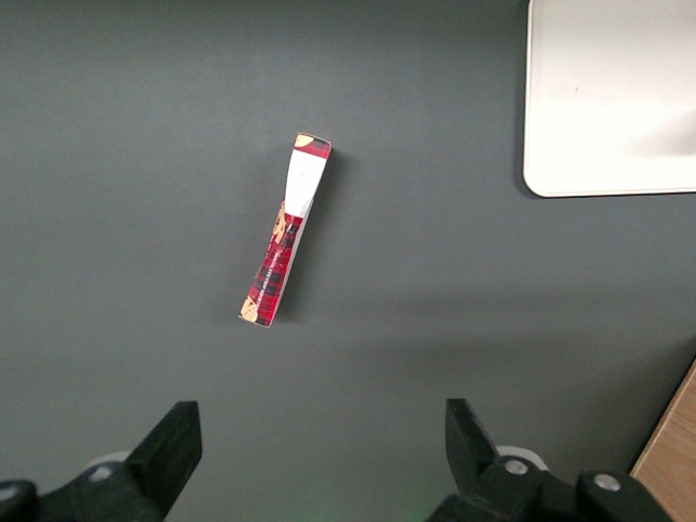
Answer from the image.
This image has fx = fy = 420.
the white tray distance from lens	53.5 cm
